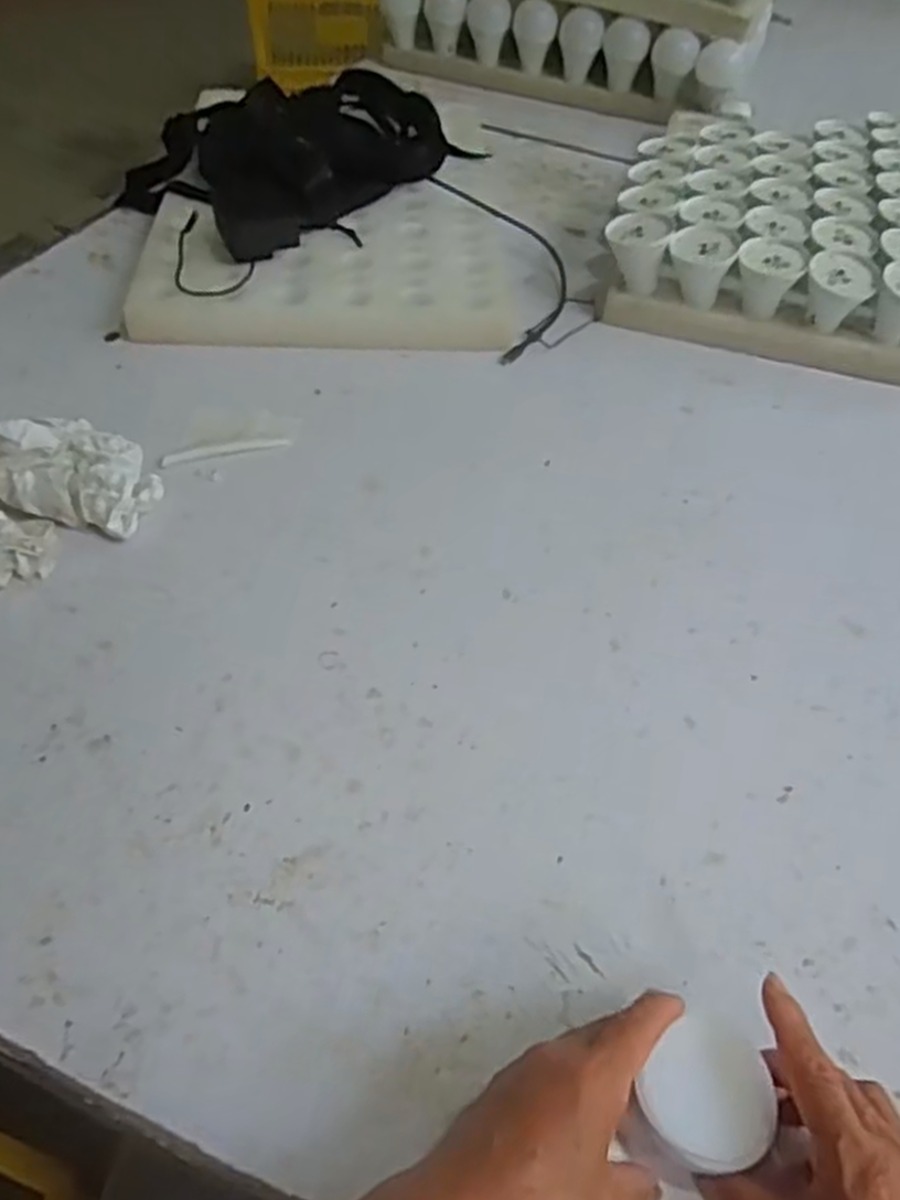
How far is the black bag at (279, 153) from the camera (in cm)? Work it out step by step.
Endpoints: (123, 205), (475, 151)
Actual size ≈ 42.2 cm
Size in the image = sqrt((475 - 123)^2 + (205 - 151)^2) = 356 px
Focal length ≈ 860 px
Distance = focal length * actual size / size in the image = 860 * 42.2 / 356 = 101.9 cm
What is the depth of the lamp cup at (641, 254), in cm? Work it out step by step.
Endpoints: (638, 212), (638, 296)
Actual size ≈ 8.6 cm
Size in the image = 296 - 212 = 84 px
Distance = focal length * actual size / size in the image = 860 * 8.6 / 84 = 88.0 cm
